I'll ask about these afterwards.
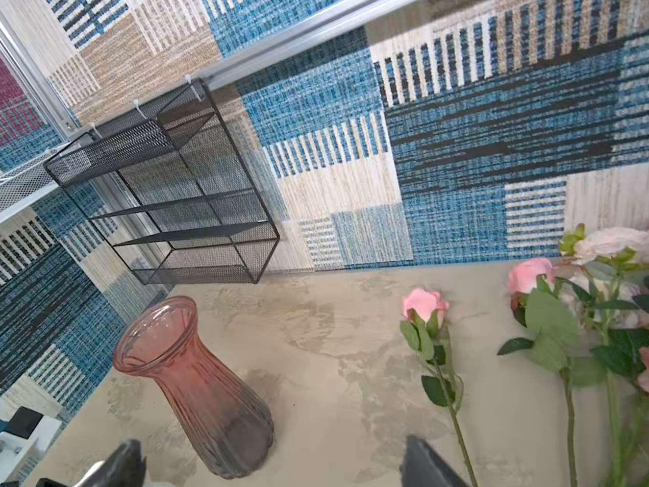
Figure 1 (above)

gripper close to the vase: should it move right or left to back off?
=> right
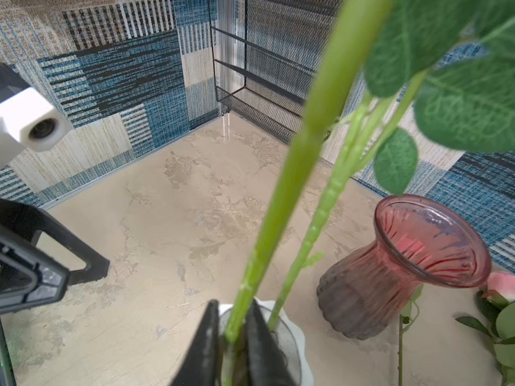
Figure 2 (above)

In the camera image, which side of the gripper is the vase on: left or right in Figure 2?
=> right
